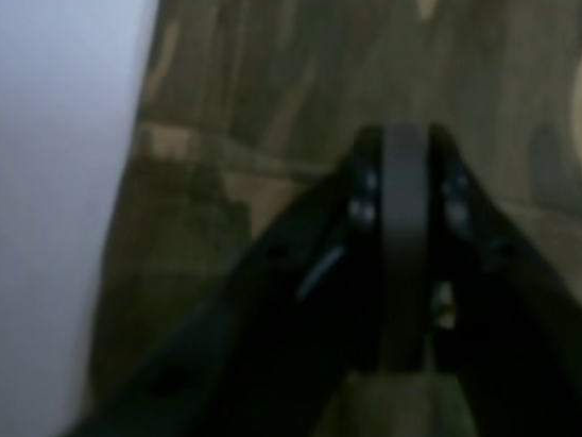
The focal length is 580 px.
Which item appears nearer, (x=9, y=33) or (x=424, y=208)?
(x=424, y=208)

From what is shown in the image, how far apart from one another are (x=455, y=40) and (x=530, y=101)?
0.020 metres

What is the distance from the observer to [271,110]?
12.8 cm

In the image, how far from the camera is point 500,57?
112 millimetres

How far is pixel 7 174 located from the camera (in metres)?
0.147

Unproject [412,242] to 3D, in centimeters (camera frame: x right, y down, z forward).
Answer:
(2.1, 0.4, 9.5)

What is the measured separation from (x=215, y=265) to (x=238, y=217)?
1.2cm

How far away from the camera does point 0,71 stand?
14.6 centimetres

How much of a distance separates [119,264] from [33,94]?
0.144ft

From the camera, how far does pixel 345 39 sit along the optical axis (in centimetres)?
12.2

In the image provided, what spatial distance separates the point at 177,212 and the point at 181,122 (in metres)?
0.020

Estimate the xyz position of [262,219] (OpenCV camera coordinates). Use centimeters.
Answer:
(-0.5, 0.0, 12.9)

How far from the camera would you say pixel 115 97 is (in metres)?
0.138

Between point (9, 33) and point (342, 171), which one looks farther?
point (9, 33)

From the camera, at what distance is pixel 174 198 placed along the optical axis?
0.443 ft

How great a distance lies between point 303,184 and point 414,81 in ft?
0.106

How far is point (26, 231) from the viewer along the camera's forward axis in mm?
147

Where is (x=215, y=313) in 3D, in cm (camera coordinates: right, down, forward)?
(-0.9, 1.2, 7.8)

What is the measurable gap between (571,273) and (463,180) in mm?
36

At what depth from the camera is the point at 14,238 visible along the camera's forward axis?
148 mm
